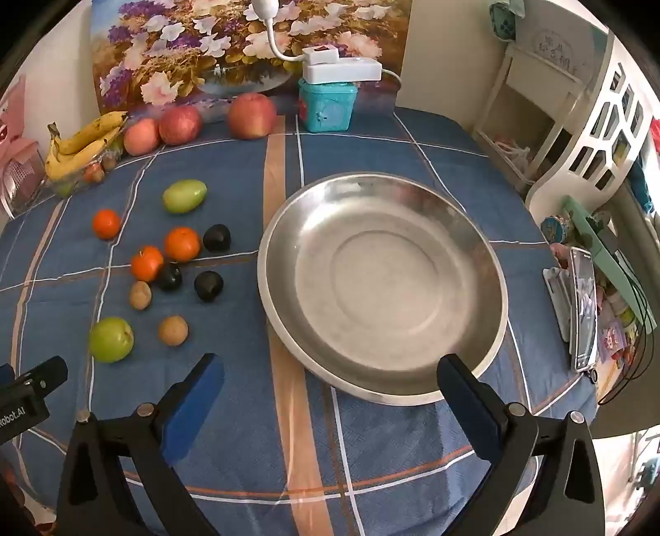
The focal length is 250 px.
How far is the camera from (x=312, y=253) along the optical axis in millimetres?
239

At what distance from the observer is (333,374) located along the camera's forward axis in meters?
0.162

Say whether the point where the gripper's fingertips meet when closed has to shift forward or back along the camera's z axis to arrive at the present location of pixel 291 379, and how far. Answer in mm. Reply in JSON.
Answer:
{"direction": "forward", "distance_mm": 55}

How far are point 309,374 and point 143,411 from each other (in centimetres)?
14.0

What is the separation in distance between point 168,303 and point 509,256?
0.394 meters

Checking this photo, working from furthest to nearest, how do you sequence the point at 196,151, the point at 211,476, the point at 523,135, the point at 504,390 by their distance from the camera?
the point at 523,135 → the point at 196,151 → the point at 504,390 → the point at 211,476

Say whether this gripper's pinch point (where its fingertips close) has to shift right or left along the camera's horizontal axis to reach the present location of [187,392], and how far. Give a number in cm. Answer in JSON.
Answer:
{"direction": "left", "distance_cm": 5.0}

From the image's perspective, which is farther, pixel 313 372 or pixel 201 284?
pixel 201 284

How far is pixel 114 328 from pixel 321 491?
21.2cm

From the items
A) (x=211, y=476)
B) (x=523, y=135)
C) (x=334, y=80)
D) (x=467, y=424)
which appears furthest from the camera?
(x=523, y=135)

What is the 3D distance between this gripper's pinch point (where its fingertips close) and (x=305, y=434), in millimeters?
85

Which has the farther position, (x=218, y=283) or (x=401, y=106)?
(x=401, y=106)

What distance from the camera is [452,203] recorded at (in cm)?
25.2

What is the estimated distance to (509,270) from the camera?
0.258 metres

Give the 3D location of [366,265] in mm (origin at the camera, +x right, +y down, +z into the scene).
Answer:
(36, -17, 241)

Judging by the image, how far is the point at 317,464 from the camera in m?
0.153

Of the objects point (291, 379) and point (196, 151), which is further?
point (196, 151)

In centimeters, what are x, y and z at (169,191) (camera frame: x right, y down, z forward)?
(-17.6, -10.2, 22.7)

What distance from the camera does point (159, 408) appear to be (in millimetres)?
61

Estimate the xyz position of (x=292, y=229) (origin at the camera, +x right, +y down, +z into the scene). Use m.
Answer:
(-0.034, -0.050, 0.231)

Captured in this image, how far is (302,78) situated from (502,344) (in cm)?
44.8

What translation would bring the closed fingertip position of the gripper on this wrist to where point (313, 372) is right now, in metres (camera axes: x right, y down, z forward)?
(-0.011, 0.022, 0.030)

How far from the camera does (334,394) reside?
0.595 feet

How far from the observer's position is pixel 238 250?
23.3 centimetres

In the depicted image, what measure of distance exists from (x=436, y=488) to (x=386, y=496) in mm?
44

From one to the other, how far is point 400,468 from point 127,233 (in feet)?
1.216

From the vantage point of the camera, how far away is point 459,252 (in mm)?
250
